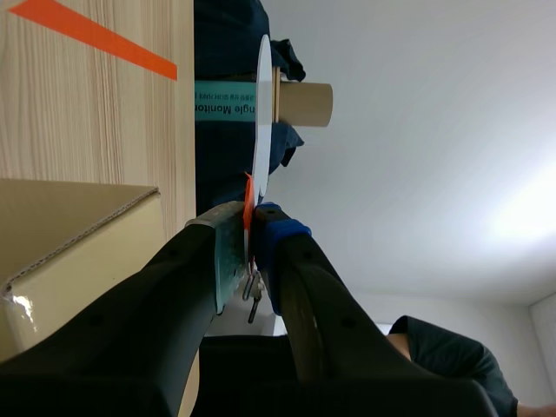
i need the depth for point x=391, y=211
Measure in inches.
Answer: 62.2 inches
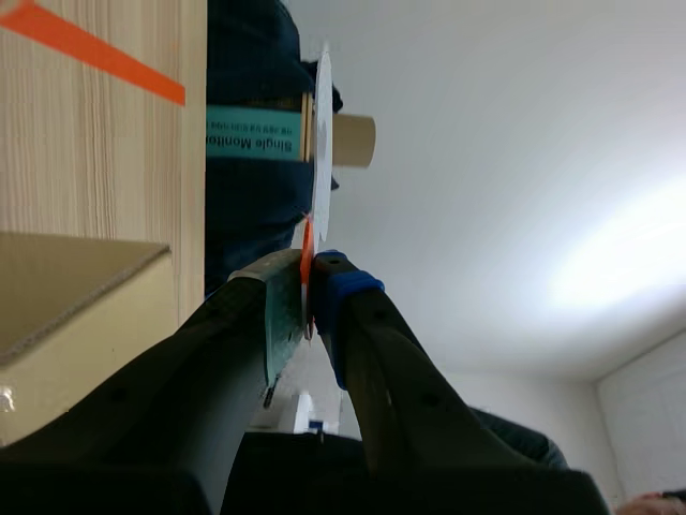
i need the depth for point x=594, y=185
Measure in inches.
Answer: 47.1 inches
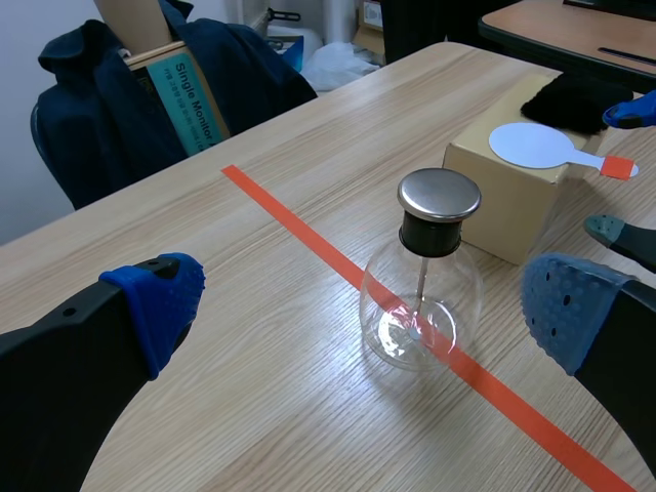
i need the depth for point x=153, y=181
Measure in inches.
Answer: 21.1 inches
